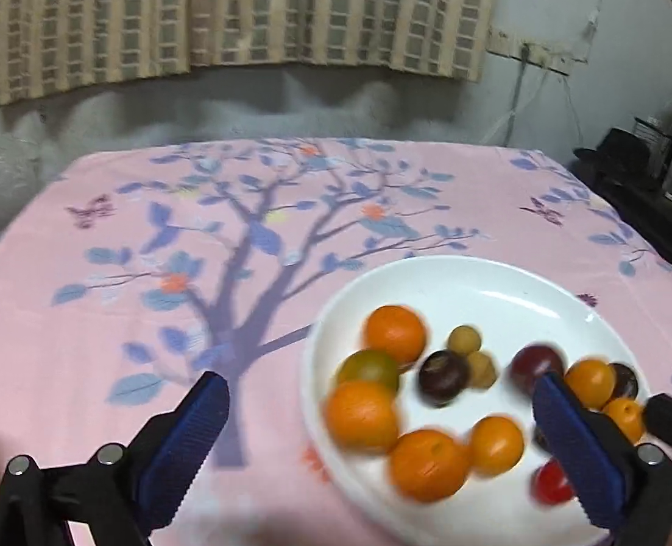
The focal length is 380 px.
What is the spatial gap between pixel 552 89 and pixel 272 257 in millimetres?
1174

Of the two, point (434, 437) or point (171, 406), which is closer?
point (434, 437)

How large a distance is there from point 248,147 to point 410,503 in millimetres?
528

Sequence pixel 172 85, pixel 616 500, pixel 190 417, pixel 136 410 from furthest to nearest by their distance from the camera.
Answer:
pixel 172 85, pixel 136 410, pixel 190 417, pixel 616 500

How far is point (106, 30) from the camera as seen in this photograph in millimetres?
631

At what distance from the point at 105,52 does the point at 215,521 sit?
97.3cm

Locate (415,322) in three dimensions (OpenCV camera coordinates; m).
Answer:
(0.052, 0.033, 0.241)

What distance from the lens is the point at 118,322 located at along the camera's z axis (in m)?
0.27

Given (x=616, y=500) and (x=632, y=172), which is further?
(x=632, y=172)

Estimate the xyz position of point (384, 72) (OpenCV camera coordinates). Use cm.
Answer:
(12.2, -56.4, 93.9)

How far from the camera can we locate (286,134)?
40.11 inches

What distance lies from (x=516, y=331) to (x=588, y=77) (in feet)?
4.10

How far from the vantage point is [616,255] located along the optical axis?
387 mm

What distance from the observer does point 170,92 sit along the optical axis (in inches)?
34.56

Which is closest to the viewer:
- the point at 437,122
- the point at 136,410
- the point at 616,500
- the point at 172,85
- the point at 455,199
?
the point at 616,500

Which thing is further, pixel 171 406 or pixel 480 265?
pixel 480 265

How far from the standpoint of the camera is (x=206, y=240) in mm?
362

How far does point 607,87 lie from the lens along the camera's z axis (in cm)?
98.4

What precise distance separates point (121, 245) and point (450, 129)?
3.320 ft

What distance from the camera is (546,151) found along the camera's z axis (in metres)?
1.11

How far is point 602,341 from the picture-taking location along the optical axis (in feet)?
0.83

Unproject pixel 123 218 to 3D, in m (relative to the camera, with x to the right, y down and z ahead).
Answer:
(-0.249, -0.061, 0.382)

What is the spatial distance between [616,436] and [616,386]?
20.4cm
